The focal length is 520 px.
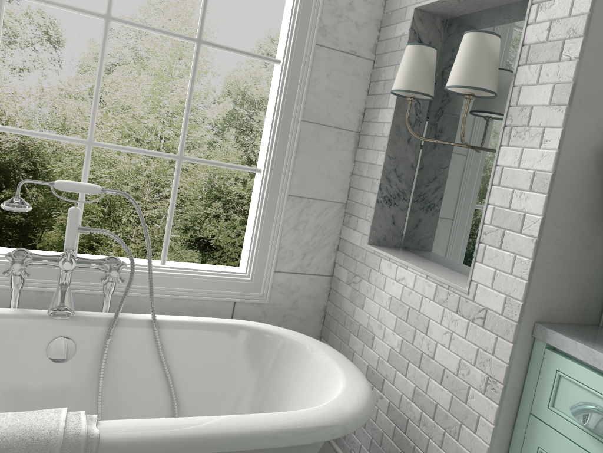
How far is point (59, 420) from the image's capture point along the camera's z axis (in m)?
1.25

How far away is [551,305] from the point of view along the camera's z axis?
5.39ft

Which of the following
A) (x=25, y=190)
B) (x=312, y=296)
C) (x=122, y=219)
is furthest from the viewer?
(x=122, y=219)

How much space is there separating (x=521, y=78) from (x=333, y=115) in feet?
3.38

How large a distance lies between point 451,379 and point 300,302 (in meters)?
1.00

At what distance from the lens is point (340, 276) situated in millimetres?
2638

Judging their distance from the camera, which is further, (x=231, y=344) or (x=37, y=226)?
(x=37, y=226)

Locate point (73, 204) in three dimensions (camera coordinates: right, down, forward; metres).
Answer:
(-3.02, 0.00, 6.91)

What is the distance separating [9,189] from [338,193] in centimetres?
554

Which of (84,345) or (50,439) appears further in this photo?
(84,345)

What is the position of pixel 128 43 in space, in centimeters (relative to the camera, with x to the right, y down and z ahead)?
(-227, -212, 686)

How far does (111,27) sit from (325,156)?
5.31 metres

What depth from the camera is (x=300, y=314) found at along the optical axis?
8.80 feet

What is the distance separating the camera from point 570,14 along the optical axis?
1.57m

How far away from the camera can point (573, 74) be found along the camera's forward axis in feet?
5.02

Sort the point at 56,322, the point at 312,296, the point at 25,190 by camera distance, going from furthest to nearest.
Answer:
the point at 25,190
the point at 312,296
the point at 56,322

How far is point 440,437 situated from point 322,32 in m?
1.80

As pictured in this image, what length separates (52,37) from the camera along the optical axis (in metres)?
6.51

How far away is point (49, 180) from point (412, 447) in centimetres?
617

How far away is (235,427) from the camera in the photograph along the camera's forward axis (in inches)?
56.4

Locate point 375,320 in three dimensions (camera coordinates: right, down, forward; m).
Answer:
(0.33, 0.51, 2.30)

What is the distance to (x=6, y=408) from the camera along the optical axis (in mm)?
1891

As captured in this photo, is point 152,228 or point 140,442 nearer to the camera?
point 140,442
